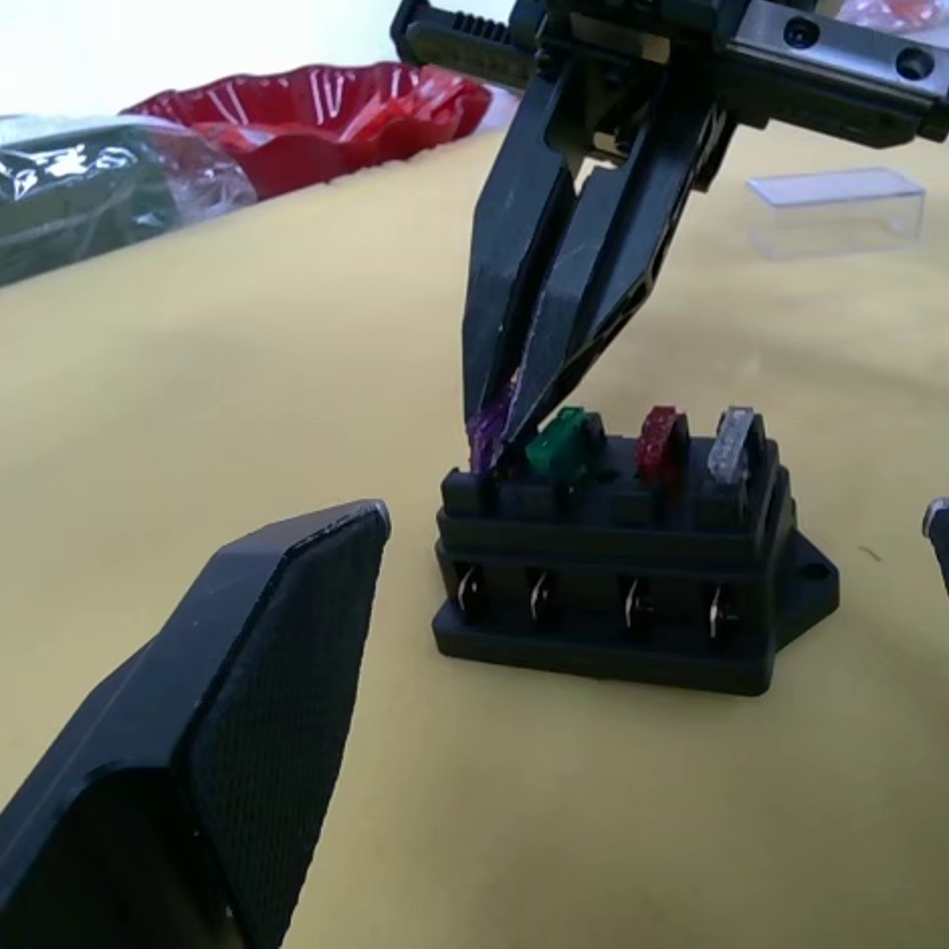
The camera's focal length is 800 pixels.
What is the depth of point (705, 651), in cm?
14.6
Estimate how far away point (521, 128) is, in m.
0.158
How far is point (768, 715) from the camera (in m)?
0.144
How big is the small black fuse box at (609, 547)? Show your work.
True size ≈ 7.8 cm
Endpoints: (439, 543), (820, 553)
Apparent size = √((820 − 439)² + (553 − 543)²) = 381 px
